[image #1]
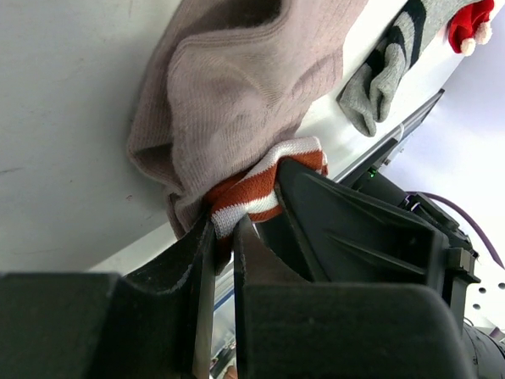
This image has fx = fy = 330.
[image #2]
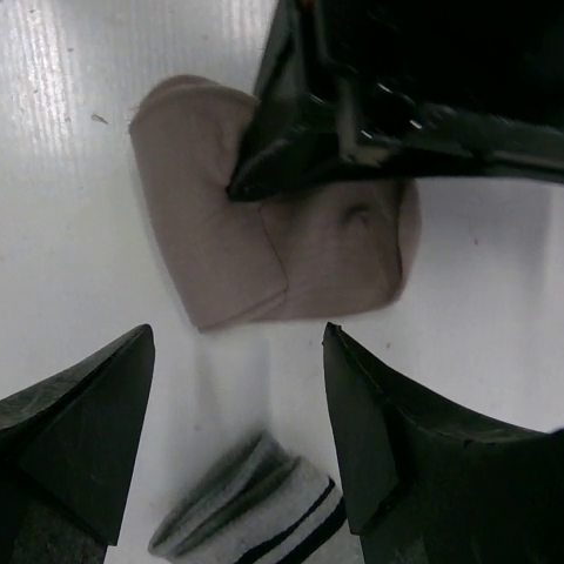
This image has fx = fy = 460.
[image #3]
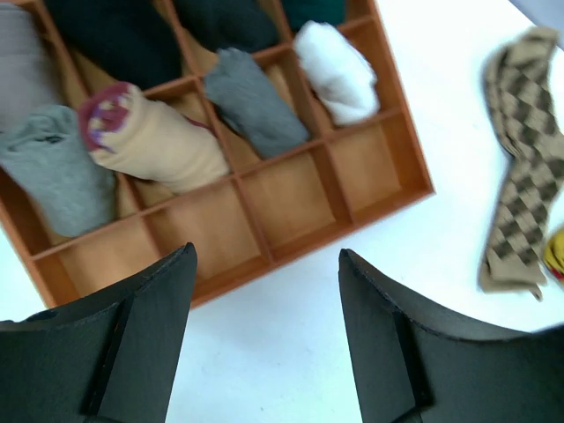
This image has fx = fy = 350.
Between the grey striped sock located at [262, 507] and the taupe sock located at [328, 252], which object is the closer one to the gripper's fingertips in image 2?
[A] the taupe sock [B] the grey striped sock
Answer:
A
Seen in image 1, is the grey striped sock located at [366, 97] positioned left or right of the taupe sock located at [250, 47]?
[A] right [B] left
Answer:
A
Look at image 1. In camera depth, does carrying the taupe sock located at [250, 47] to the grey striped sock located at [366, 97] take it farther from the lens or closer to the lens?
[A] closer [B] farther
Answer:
B
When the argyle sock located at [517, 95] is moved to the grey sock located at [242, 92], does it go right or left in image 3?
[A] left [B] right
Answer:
A
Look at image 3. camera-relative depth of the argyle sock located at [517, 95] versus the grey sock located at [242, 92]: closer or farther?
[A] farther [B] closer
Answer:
A
